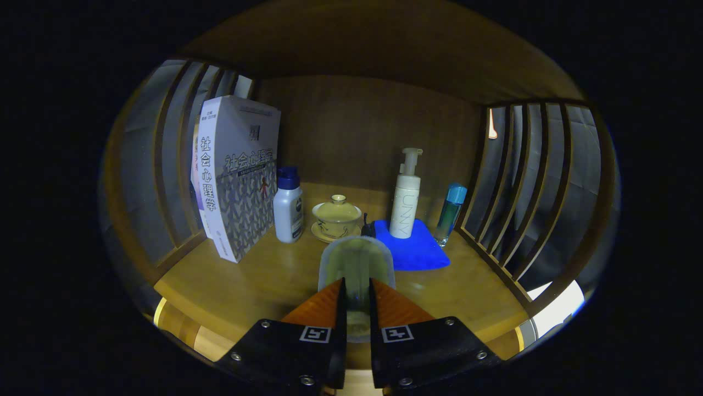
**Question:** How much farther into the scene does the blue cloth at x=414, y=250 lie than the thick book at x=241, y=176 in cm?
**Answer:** ~6.2 cm

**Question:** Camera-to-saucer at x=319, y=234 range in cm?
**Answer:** ~29.1 cm

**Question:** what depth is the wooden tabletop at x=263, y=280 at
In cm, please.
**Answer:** ~19.2 cm

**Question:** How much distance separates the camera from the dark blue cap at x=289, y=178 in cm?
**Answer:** ~24.7 cm

